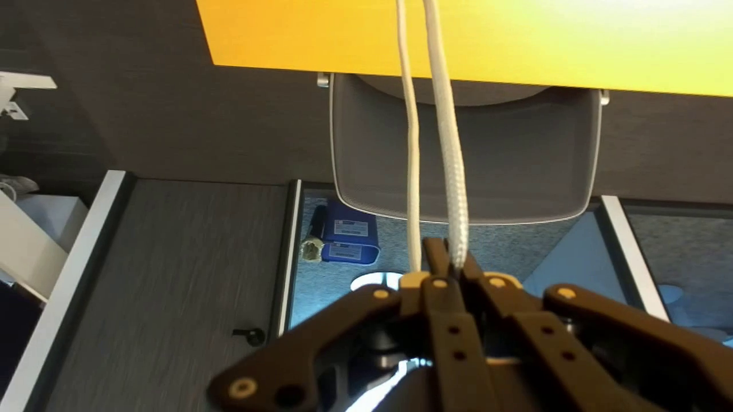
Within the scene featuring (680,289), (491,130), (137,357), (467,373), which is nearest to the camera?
(467,373)

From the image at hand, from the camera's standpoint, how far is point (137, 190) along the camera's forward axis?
99.62 inches

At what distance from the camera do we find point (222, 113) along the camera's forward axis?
2172 mm

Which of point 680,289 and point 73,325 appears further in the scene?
point 680,289

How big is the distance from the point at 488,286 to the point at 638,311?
3.9cm

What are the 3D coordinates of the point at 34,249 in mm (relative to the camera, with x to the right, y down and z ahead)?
(-1760, 215, 2212)

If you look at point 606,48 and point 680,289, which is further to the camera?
point 680,289

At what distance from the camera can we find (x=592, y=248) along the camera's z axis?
270.4 cm

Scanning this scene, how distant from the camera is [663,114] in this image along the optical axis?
2113 mm

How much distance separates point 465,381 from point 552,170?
2.618 feet

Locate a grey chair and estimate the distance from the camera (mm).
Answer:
(516,159), 827 mm

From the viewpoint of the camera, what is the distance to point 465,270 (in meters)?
0.141

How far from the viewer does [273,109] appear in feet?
7.080

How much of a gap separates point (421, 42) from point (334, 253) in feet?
6.709

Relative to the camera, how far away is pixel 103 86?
2.000m

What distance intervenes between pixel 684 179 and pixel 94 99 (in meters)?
3.307

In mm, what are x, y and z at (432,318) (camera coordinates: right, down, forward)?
(16, 27, 103)

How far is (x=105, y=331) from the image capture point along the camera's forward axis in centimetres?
203.0
